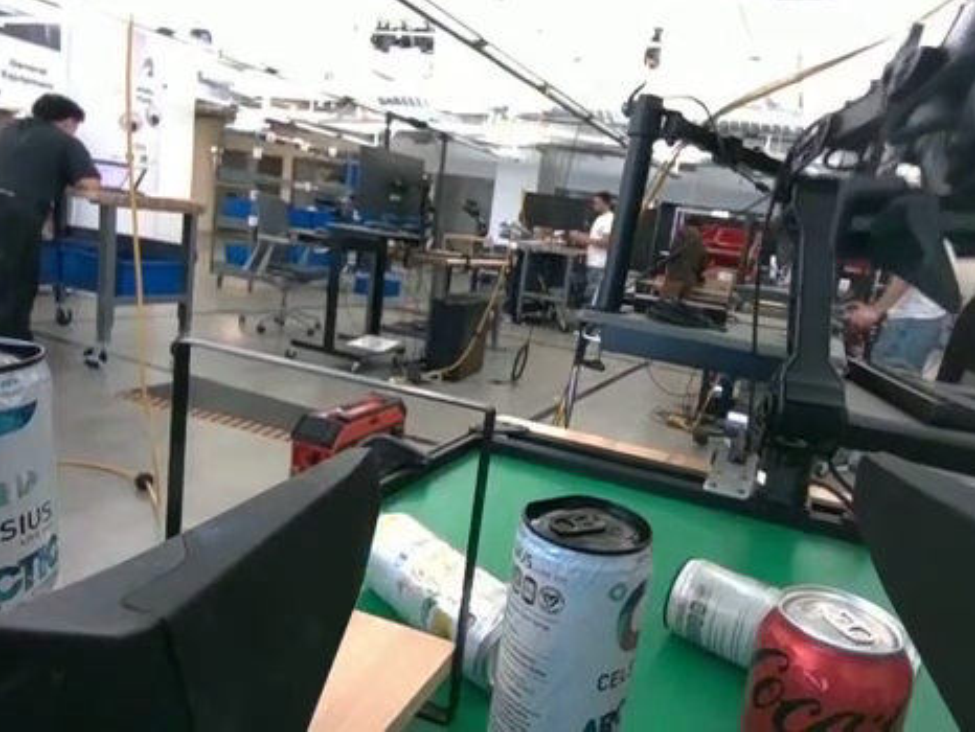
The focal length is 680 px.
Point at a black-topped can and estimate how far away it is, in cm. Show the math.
Position in the image: (582, 536)
Edge pixels: (507, 608), (639, 629)
Size in the image = √((639 - 507)² + (629 - 608)²) = 134 px
Real size ≈ 5.3 cm
Distance from the camera = focal length · real size / size in the image = 680 · 5.3 / 134 = 26.9 cm
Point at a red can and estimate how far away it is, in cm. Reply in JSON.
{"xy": [829, 672], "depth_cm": 27.5}
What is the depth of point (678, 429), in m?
4.177
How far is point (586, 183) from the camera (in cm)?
539.0
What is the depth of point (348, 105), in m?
5.254
